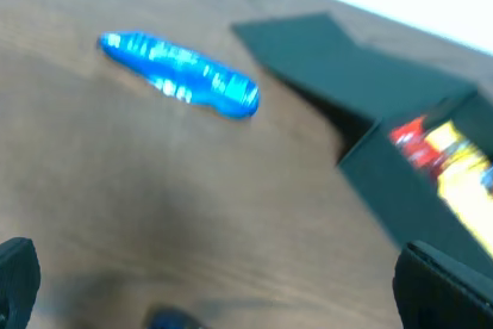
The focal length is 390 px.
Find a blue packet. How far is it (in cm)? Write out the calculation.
Pixel: (193, 79)
Edges: (98, 42), (257, 102)
Size in the image = sqrt((257 - 98)^2 + (102 - 42)^2) = 170 px
Real size ≈ 18.0 cm
Depth = focal length * real size / size in the image = 390 * 18.0 / 170 = 41.3 cm
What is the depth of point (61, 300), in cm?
27.1
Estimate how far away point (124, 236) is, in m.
0.312
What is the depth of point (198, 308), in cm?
29.4
